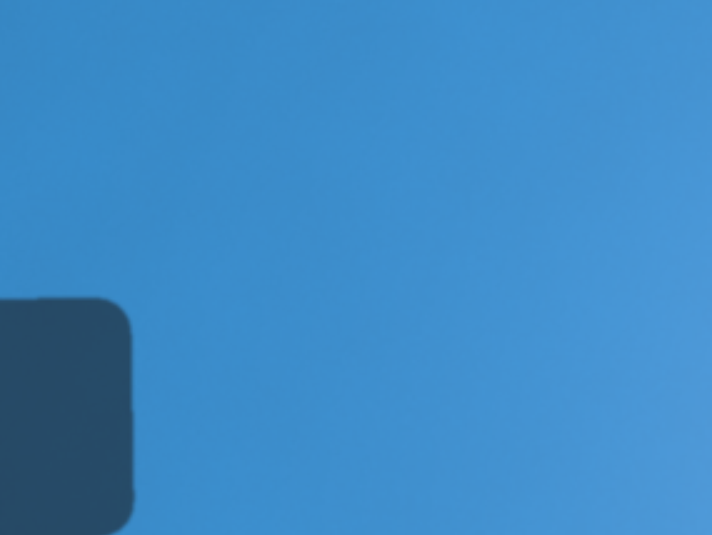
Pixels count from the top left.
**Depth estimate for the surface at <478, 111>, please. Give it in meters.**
Around 0.130 m.

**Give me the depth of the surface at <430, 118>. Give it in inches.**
About 5.2 in from the camera.

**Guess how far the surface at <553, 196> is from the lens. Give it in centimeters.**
Close to 12.6 cm.

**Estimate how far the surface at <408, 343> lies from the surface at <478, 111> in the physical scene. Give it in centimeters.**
Approximately 2.7 cm.

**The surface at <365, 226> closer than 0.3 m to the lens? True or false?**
true

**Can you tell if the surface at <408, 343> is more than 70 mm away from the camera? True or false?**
true

